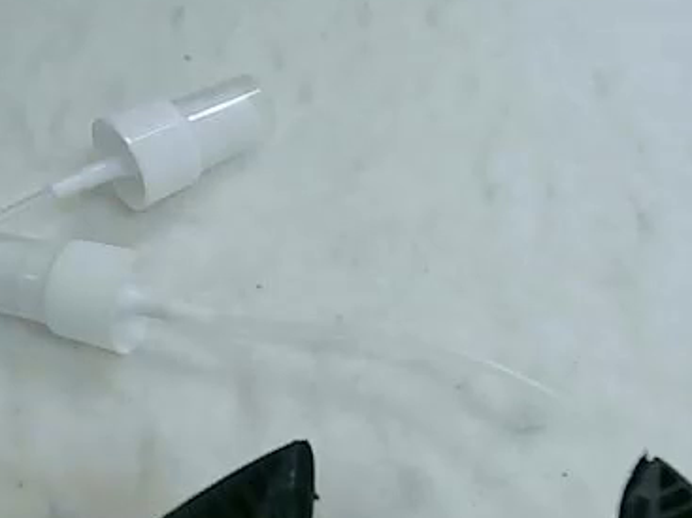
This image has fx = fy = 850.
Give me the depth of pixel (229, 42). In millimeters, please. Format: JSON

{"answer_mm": 257}

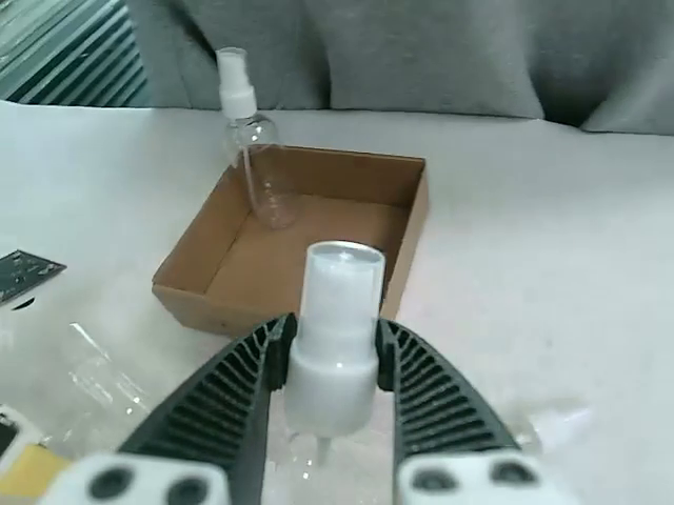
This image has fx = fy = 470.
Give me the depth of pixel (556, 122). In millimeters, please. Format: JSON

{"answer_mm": 429}

